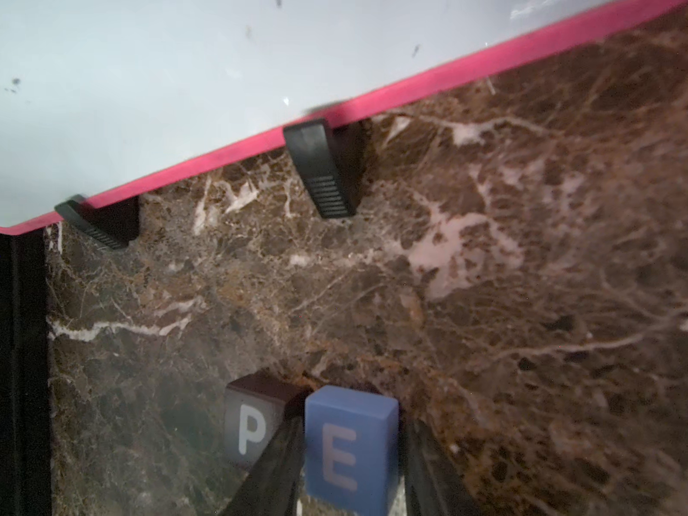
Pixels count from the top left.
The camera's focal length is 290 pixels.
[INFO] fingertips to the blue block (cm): left by 0.0 / down by 0.6 / back by 0.8
